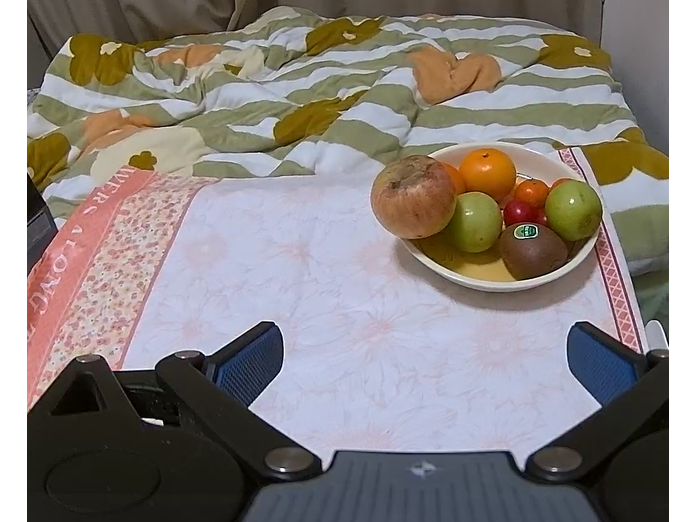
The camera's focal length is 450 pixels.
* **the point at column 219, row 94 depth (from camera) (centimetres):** 105
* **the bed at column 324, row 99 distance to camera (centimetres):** 100
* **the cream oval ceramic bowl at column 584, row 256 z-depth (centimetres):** 36
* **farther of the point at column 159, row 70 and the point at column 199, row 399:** point at column 159, row 70
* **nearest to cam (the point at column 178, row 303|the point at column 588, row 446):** point at column 588, row 446
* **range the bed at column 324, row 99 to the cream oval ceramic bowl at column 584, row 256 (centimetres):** 78
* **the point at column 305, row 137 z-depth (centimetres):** 85
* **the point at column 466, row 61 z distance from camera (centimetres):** 97
